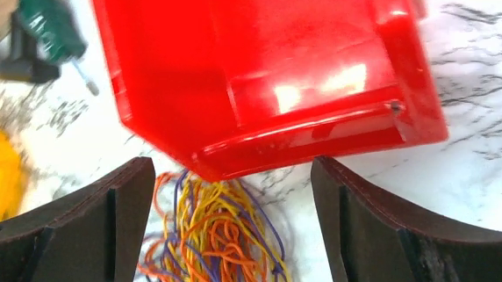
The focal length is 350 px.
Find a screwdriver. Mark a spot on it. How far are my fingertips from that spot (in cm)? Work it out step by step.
Where the fingertips would meet: pixel (232, 164), depth ~ 14.9 cm
Screwdriver: pixel (46, 18), depth ~ 26.1 cm
Ahead = object depth - fingertip depth = 26.1 - 14.9 = 11.2 cm
Right of the fingertips ~ -14.7 cm
Down from the fingertips ~ -9.7 cm
Total distance = sqrt(ahead**2 + right**2 + down**2) = sqrt(11.2**2 + (-14.7)**2 + (-9.7)**2) = 20.9 cm
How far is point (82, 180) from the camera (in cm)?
30.1
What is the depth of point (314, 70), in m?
0.181
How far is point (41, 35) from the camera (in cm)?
26.2
